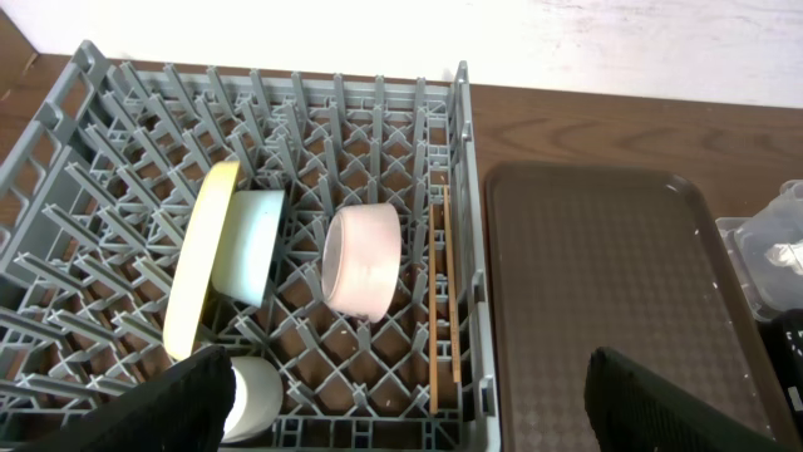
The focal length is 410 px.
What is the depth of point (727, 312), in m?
0.478
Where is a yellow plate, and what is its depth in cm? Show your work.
Pixel: (205, 227)
Opposite edges: (172, 355), (222, 162)
Size in pixels = sqrt((222 - 172)^2 + (355 - 162)^2) = 199 px
Physical size ≈ 15.3 cm
Depth = focal length * physical size / size in pixels = 410 * 15.3 / 199 = 31.5 cm
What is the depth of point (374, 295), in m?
0.355
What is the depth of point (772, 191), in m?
0.574
